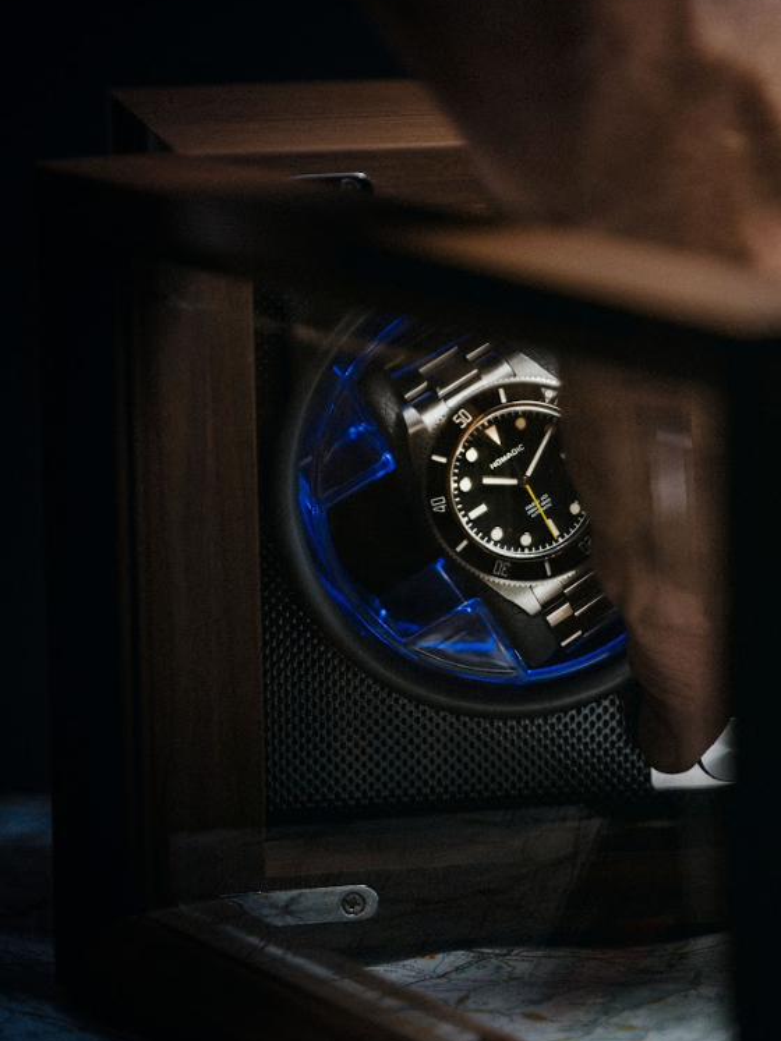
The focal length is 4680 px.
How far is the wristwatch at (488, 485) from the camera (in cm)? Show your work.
Edges: (440, 352), (587, 656)
Actual span ≈ 5.9 cm
Span in pixels = √((587 − 440)² + (656 − 352)²) = 338 px
Distance = focal length × actual span ÷ span in pixels = 4680 × 5.9 ÷ 338 = 81.7 cm
